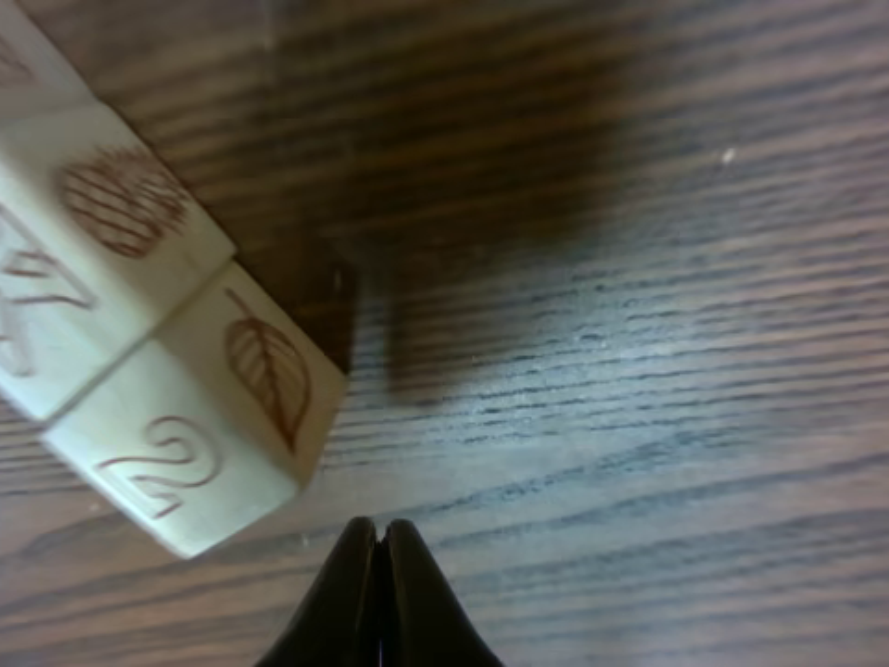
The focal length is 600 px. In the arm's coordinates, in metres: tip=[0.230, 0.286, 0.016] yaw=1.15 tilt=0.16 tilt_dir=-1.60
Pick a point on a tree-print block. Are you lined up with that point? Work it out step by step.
Tree-print block: at (191, 436)
Where the gripper would land: (397, 448)
Offset right in the image ≈ -0.025 m
Offset up in the image ≈ 0.024 m
Image right, in the arm's axes = (cos(yaw), sin(yaw)) = (cos(1.15), sin(1.15)) = (0.408, 0.913)
Image up, in the arm's axes = (-sin(yaw), cos(yaw)) = (-0.913, 0.408)
Move = offset right × image right + offset up × image up = -0.025 × (0.408, 0.913) + 0.024 × (-0.913, 0.408) = (-0.032, -0.013) m
New position = tip + move = (0.230, 0.286) + (-0.032, -0.013) = (0.198, 0.273) m
Distance to move = √((-0.032)² + (-0.013)²) = 0.035 m
Lined up (within 0.02 m)? 0.035 ≥ 0.02, so no
